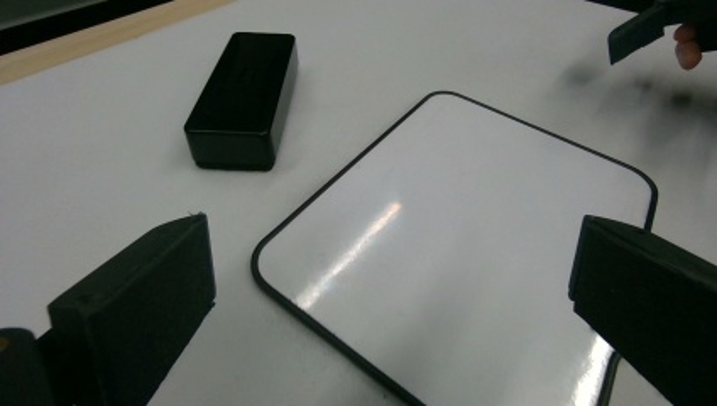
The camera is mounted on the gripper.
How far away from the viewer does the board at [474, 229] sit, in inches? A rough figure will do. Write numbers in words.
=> Eight inches
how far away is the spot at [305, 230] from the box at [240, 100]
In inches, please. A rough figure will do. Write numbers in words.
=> Four inches
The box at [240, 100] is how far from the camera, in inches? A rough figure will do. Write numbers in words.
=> Nine inches
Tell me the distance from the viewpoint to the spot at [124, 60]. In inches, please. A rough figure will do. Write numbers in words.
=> Twelve inches
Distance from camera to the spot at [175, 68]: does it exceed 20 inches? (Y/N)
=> N
